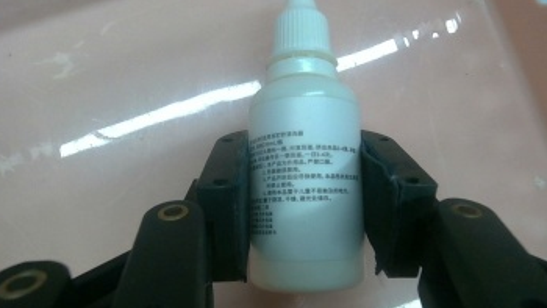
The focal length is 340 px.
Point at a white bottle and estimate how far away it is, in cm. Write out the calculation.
Position in the image: (303, 127)
Edges: (250, 143), (360, 142)
Size in the image = sqrt((360 - 250)^2 + (143 - 142)^2) = 110 px
Actual size ≈ 2.7 cm
Depth = focal length * actual size / size in the image = 340 * 2.7 / 110 = 8.3 cm
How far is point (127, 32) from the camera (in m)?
0.11
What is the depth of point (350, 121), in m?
0.08
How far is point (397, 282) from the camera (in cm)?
10.7
